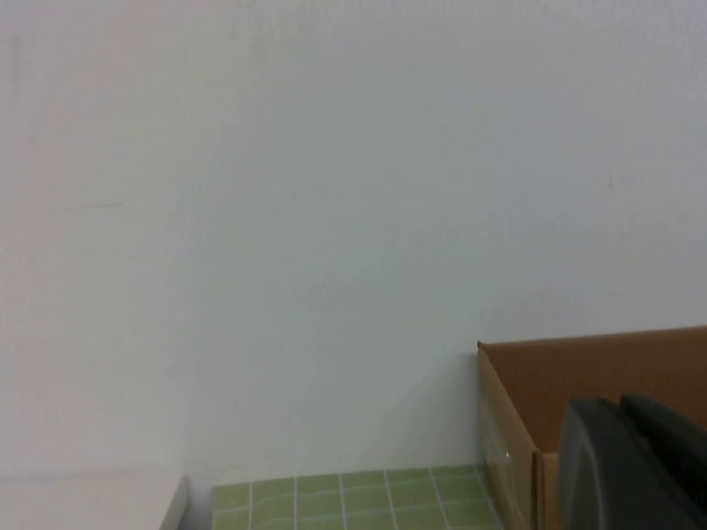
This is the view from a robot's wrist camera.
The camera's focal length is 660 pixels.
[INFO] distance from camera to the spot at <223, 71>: 0.602 meters.
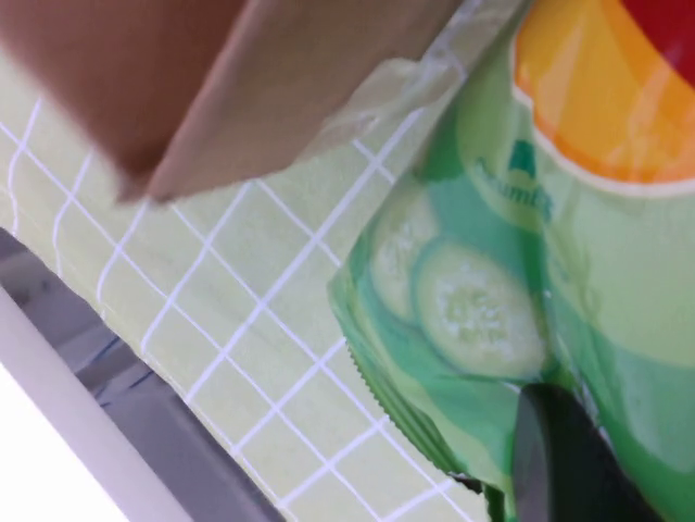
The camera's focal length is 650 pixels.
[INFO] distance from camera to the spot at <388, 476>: 0.321 meters.
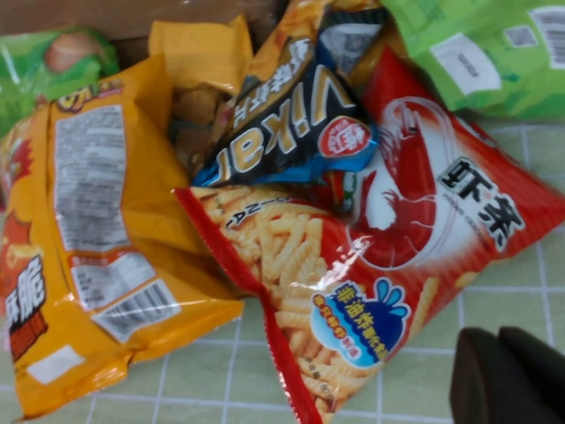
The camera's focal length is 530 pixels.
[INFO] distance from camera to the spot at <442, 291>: 0.306 meters.
